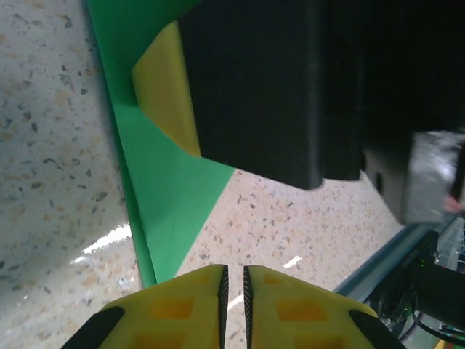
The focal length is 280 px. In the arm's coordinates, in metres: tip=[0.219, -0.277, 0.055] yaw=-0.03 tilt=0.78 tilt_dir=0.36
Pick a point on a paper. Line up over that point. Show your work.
Paper: at (171, 196)
Spot straight below the gripper: (167, 235)
Error right in the picture ~ 0.002 m
Error up in the picture ~ 0.018 m
Picture right, in the arm's axes = (cos(yaw), sin(yaw)) = (cos(-0.03), sin(-0.03)) = (1.000, -0.030)
Picture up, in the arm's axes = (-sin(yaw), cos(yaw)) = (0.030, 1.000)
Move = error right * picture right + error up * picture up = 0.002 * (1.000, -0.030) + 0.018 * (0.030, 1.000) = (0.003, 0.018) m
Goal = tip + move = (0.219, -0.277) + (0.003, 0.018) = (0.222, -0.259) m
Distance to move = sqrt(0.003**2 + 0.018**2) = 0.018 m
Already lined up (within 0.02 m)? 0.018 < 0.02, so yes
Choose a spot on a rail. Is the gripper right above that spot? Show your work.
Rail: at (392, 262)
Spot straight below the gripper: (167, 235)
Error right in the picture ~ 0.288 m
Error up in the picture ~ -0.117 m
Picture right, in the arm's axes = (cos(yaw), sin(yaw)) = (cos(-0.03), sin(-0.03)) = (1.000, -0.030)
Picture up, in the arm's axes = (-sin(yaw), cos(yaw)) = (0.030, 1.000)
Move = error right * picture right + error up * picture up = 0.288 * (1.000, -0.030) + (-0.117) * (0.030, 1.000) = (0.284, -0.126) m
Goal = tip + move = (0.219, -0.277) + (0.284, -0.126) = (0.503, -0.403) m
Distance to move = sqrt(0.284**2 + (-0.126)**2) = 0.311 m
Lined up (within 0.02 m)? 0.311 >= 0.02, so no
